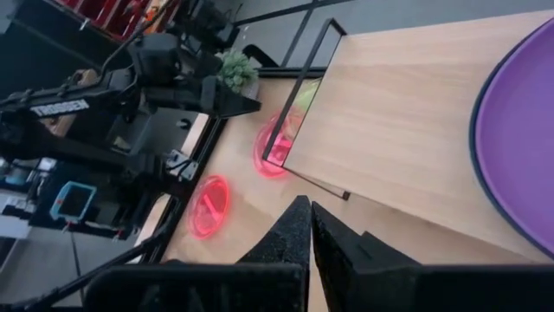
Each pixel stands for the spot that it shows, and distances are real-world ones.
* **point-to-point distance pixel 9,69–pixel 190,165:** 3.84 m
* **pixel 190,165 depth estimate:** 0.77 m
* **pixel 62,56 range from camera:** 3.38 m
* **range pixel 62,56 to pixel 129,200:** 2.11 m
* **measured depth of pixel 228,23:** 2.91 m
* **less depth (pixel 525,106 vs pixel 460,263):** pixel 525,106
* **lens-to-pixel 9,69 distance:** 3.17 m
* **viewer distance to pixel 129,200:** 2.75 m
